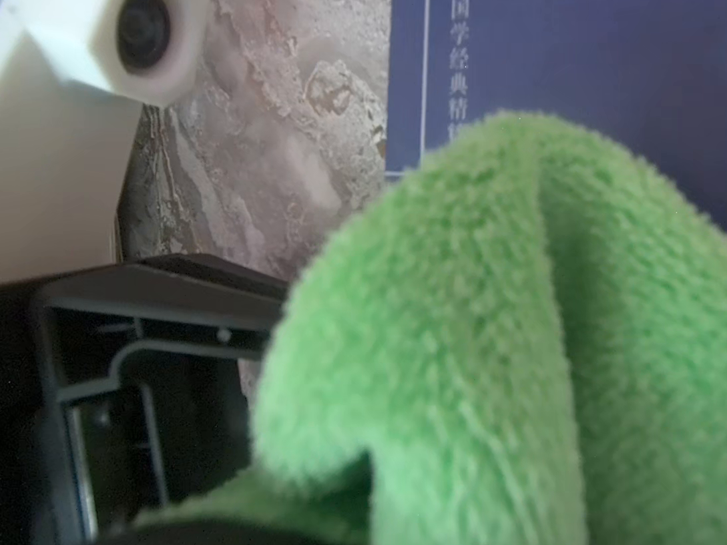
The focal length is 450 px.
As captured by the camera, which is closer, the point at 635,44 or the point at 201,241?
the point at 635,44

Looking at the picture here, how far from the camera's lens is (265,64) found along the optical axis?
15.5 centimetres

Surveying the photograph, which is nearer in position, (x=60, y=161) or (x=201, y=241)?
(x=60, y=161)

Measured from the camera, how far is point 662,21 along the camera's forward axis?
7.0 cm

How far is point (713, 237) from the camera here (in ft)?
0.183

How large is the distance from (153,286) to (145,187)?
0.413ft

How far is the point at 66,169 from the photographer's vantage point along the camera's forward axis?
0.404ft

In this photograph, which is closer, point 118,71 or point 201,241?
point 118,71

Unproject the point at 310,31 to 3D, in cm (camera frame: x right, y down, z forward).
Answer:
(-1.5, -6.9, 13.8)

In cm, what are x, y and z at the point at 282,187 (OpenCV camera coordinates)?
(-2.4, -2.6, 15.4)

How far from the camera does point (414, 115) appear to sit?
112 millimetres

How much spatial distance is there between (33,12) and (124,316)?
0.198 feet

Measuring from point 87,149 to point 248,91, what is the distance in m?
0.056

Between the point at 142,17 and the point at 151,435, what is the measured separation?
0.280 feet

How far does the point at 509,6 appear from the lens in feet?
0.299

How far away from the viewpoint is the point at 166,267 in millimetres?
131

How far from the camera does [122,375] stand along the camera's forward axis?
4.22 inches

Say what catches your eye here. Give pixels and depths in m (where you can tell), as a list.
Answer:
- blue book (591, 2): 0.079 m
- green cloth (520, 350)
